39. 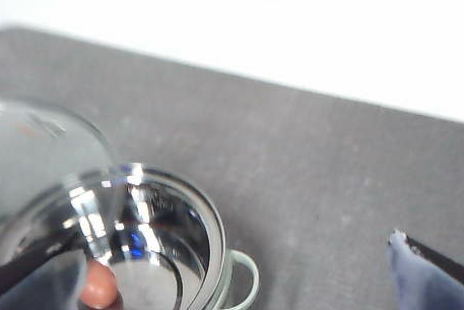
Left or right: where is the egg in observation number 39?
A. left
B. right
A
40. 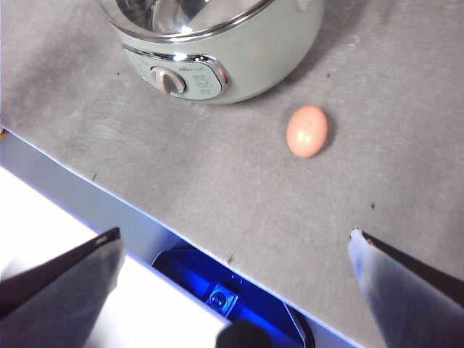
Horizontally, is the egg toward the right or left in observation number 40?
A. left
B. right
B
